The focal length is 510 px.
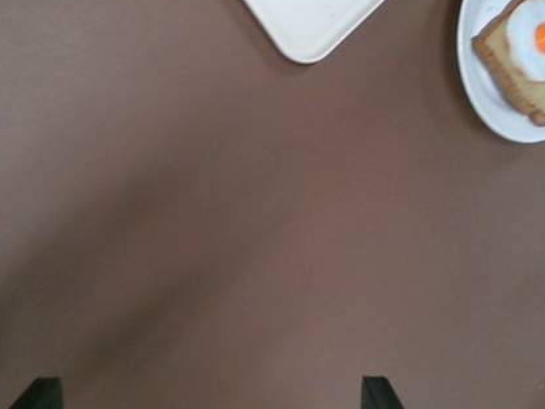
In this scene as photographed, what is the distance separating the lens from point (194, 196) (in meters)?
0.45

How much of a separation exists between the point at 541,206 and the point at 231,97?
441 mm

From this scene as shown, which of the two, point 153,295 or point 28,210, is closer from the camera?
point 28,210

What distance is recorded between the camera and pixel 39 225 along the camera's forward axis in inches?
15.41

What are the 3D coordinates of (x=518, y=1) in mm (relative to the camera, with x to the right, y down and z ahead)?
(253, -209, 528)

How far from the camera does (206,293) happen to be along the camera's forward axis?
463mm

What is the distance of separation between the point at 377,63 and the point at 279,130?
13.1cm

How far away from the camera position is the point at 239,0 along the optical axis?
0.44 m

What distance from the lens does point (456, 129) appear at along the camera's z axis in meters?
0.58

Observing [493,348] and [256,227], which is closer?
[256,227]

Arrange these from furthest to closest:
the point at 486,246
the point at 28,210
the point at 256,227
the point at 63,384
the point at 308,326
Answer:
the point at 486,246, the point at 308,326, the point at 256,227, the point at 63,384, the point at 28,210

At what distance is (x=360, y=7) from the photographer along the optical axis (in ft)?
1.64

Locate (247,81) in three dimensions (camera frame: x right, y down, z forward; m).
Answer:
(-0.023, -0.112, 0.456)

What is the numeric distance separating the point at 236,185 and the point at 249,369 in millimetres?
180

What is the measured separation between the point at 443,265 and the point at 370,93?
21.9 cm

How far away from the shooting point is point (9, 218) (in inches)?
14.99

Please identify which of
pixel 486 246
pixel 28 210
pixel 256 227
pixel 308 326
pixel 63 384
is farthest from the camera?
pixel 486 246

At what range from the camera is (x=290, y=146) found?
19.04 inches

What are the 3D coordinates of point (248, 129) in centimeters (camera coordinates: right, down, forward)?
(-2.3, -6.9, 46.2)

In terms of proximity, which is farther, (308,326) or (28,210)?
(308,326)

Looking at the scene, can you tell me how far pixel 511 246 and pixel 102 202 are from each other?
1.622 feet

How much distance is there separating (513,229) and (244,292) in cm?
36.2

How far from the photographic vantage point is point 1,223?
37.9cm
